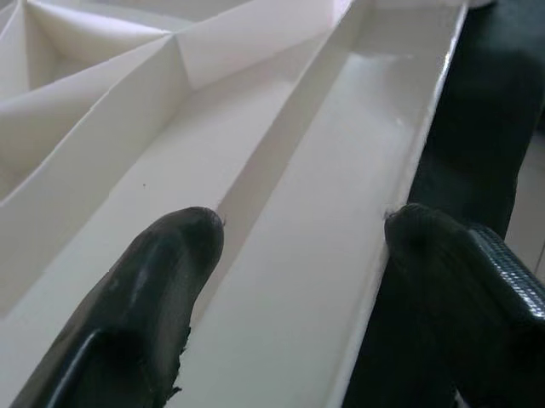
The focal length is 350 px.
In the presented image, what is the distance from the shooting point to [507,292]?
60 millimetres

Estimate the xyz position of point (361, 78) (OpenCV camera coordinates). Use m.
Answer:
(0.047, -0.070, 0.194)

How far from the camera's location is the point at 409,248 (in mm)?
88

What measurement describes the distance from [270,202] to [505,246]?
10.1cm

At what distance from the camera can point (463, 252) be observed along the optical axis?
2.71 inches

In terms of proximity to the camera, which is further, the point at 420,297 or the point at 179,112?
the point at 179,112

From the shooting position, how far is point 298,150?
174 mm

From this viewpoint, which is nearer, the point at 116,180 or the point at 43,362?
the point at 43,362

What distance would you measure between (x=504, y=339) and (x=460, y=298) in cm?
1.1

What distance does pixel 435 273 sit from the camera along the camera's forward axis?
0.078m

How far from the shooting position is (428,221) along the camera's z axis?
8.0cm

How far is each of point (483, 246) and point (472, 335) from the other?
0.057 feet

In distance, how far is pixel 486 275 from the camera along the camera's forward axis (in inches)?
2.51

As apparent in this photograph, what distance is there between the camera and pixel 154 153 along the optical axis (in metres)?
0.200

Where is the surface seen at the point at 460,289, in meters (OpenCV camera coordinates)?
(0.036, 0.017, 0.070)

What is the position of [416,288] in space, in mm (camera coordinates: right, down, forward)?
(35, 21, 88)

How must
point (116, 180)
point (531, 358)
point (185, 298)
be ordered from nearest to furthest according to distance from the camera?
point (531, 358), point (185, 298), point (116, 180)

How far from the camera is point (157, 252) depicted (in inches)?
2.66

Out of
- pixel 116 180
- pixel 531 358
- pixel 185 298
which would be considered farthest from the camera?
pixel 116 180

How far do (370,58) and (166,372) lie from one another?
197mm

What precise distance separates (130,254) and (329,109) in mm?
137

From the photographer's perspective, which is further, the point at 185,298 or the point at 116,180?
the point at 116,180

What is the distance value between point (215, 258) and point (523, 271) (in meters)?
0.072
